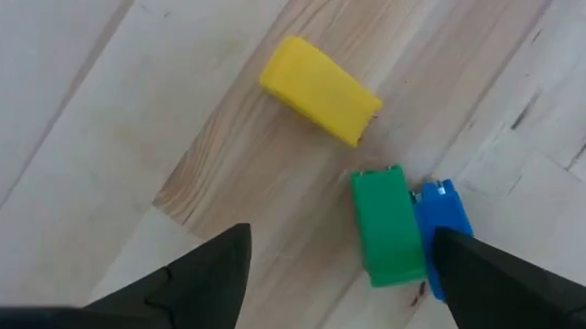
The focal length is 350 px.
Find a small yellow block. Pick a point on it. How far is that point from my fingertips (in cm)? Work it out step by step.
Where the fingertips would meet: at (344, 238), depth ≈ 10.9 cm
Small yellow block: at (304, 78), depth ≈ 10.5 cm
Forward = object depth − fingertip depth = 10.5 − 10.9 = -0.4 cm
Right of the fingertips ≈ -1.2 cm
Down from the fingertips ≈ -4.9 cm
Straight-line distance = √(forward² + right² + down²) = √((-0.4)² + (-1.2)² + (-4.9)²) = 5.1 cm
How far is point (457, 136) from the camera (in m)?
0.127
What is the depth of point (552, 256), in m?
0.132
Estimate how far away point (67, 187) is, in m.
0.124
